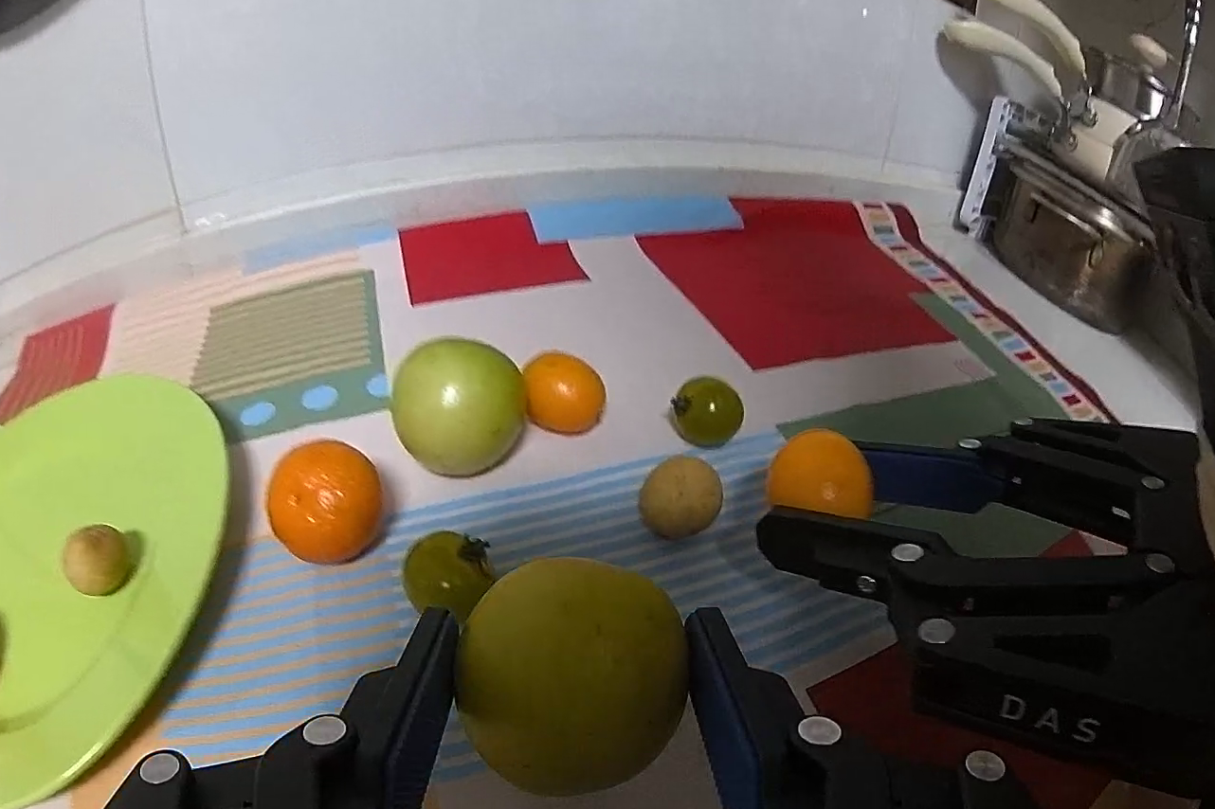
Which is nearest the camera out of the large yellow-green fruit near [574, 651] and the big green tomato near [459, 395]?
large yellow-green fruit
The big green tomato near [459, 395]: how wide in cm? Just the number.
4.7
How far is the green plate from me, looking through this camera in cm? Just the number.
21.1
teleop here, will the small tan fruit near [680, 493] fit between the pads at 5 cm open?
Yes
